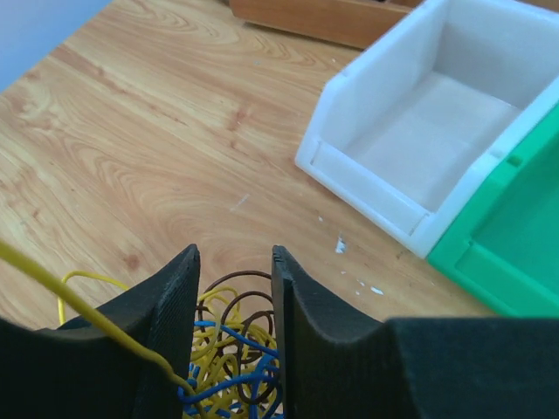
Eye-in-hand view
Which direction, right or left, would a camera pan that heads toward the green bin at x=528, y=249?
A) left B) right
B) right

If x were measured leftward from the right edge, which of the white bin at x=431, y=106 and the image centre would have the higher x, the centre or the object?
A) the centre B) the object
A) the centre

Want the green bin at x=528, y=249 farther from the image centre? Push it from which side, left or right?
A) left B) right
A) left

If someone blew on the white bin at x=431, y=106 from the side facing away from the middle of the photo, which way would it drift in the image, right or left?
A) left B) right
A) left

